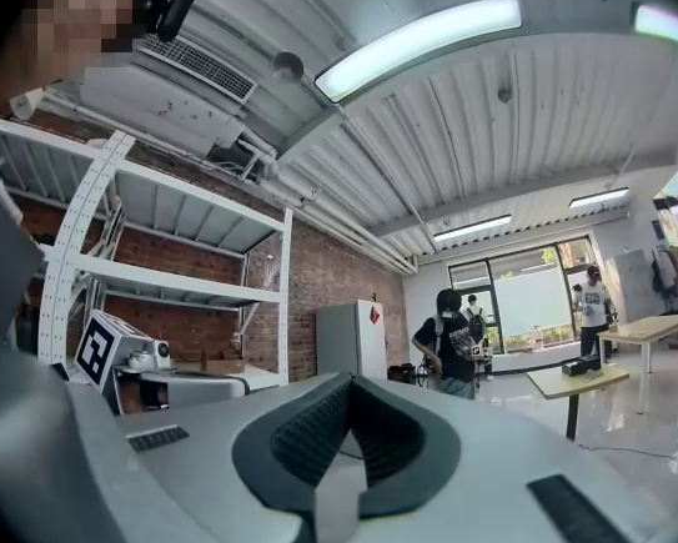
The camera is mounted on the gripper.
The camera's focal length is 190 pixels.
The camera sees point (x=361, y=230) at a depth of 7.6 feet.
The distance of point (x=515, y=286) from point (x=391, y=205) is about 10.4 feet.
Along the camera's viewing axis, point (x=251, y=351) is 4.5 feet out.
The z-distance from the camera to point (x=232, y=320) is 4.2 feet.
